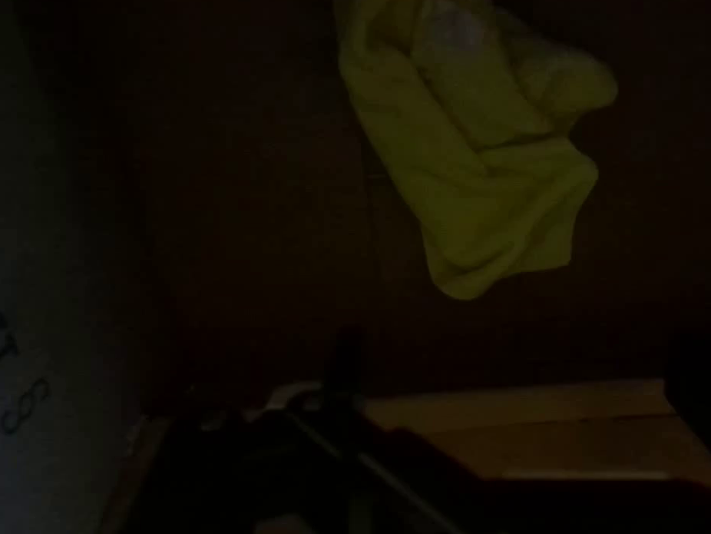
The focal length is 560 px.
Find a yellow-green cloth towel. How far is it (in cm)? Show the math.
Pixel: (495, 200)
Edges: (377, 154), (608, 69)
Size in pixels = √((608 − 377)² + (154 − 69)²) = 246 px
True size ≈ 14.9 cm
Depth = focal length × true size / size in pixels = 560 × 14.9 / 246 = 33.9 cm
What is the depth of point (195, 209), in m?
0.401
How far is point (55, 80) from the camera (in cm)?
30.5
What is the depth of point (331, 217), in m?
0.409
